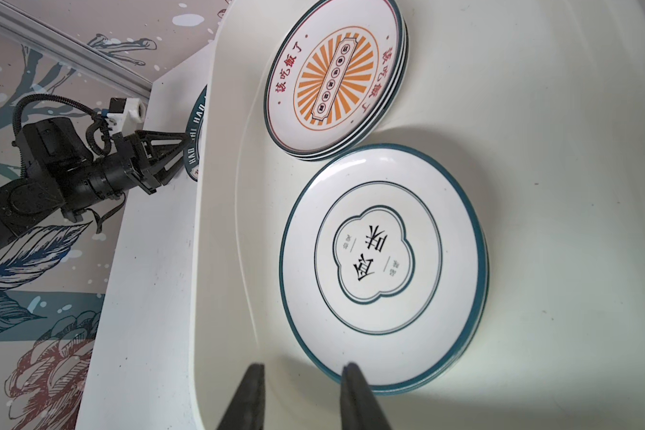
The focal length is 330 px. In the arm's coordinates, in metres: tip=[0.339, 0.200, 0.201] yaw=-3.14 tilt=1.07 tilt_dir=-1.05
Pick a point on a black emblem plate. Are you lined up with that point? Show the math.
Black emblem plate: pixel (378, 266)
Where the gripper would land if it went straight down: (477, 355)
Gap right in the picture ≈ -0.061 m
Gap up in the picture ≈ 0.063 m
Picture right, in the arm's axes = (cos(yaw), sin(yaw)) = (cos(-3.14), sin(-3.14)) = (-1.000, -0.002)
Picture up, in the arm's axes = (-sin(yaw), cos(yaw)) = (0.002, -1.000)
Move = gap right × picture right + gap up × picture up = -0.061 × (-1.000, -0.002) + 0.063 × (0.002, -1.000) = (0.061, -0.063) m
Goal = tip + move = (0.339, 0.200) + (0.061, -0.063) = (0.400, 0.137) m
Distance to move = √(0.061² + (-0.063)²) = 0.088 m
Lined up (within 0.02 m)? 0.088 ≥ 0.02, so no
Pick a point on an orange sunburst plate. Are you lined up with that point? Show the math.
Orange sunburst plate: pixel (336, 74)
Where the gripper would land if it went straight down: (477, 355)
Gap right in the picture ≈ -0.082 m
Gap up in the picture ≈ 0.256 m
Picture right, in the arm's axes = (cos(yaw), sin(yaw)) = (cos(-3.14), sin(-3.14)) = (-1.000, -0.002)
Picture up, in the arm's axes = (-sin(yaw), cos(yaw)) = (0.002, -1.000)
Move = gap right × picture right + gap up × picture up = -0.082 × (-1.000, -0.002) + 0.256 × (0.002, -1.000) = (0.083, -0.256) m
Goal = tip + move = (0.339, 0.200) + (0.083, -0.256) = (0.422, -0.056) m
Distance to move = √(0.083² + (-0.256)²) = 0.269 m
Lined up (within 0.02 m)? 0.269 ≥ 0.02, so no
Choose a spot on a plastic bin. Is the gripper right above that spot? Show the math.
Plastic bin: pixel (541, 159)
Where the gripper would land if it went straight down: (477, 355)
Gap right in the picture ≈ 0.066 m
Gap up in the picture ≈ 0.115 m
Picture right, in the arm's axes = (cos(yaw), sin(yaw)) = (cos(-3.14), sin(-3.14)) = (-1.000, -0.002)
Picture up, in the arm's axes = (-sin(yaw), cos(yaw)) = (0.002, -1.000)
Move = gap right × picture right + gap up × picture up = 0.066 × (-1.000, -0.002) + 0.115 × (0.002, -1.000) = (-0.066, -0.115) m
Goal = tip + move = (0.339, 0.200) + (-0.066, -0.115) = (0.273, 0.085) m
Distance to move = √((-0.066)² + (-0.115)²) = 0.133 m
Lined up (within 0.02 m)? 0.133 ≥ 0.02, so no
